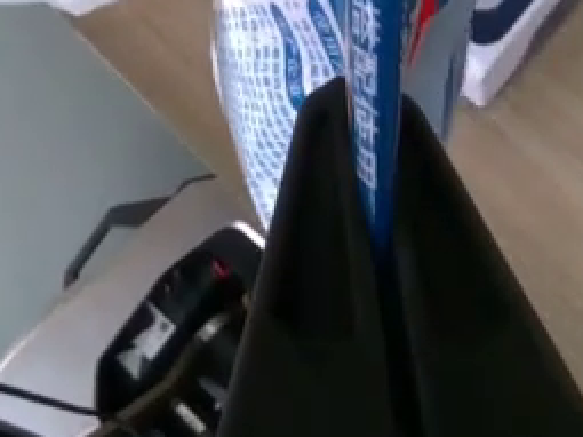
The estimated depth of pixel column 88, row 342 from the camera is 108.8 cm.
Relative to the camera, pixel column 536, row 374 sits at a depth of 7.6 cm.
The nearer to the camera, of pixel column 17, row 179 and pixel column 410, row 245, is pixel column 410, row 245.
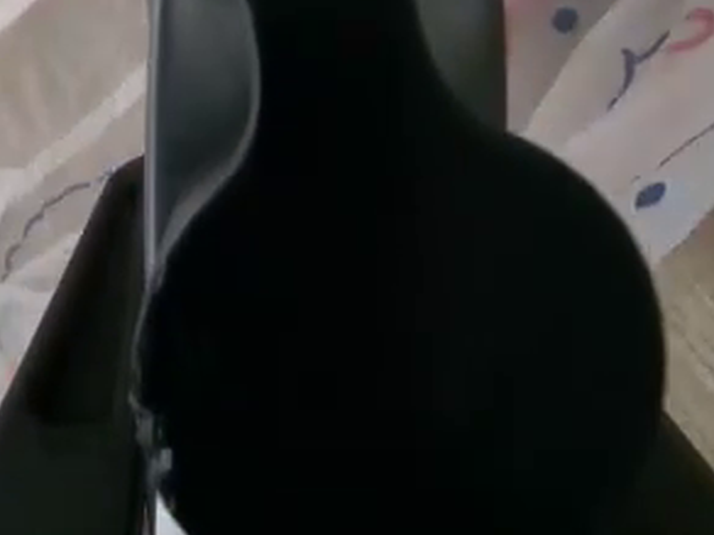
The estimated depth of pixel column 62, row 164 from the camera is 25.8 cm.
Relative to the camera, pixel column 15, row 267 sits at a depth of 25.8 cm.
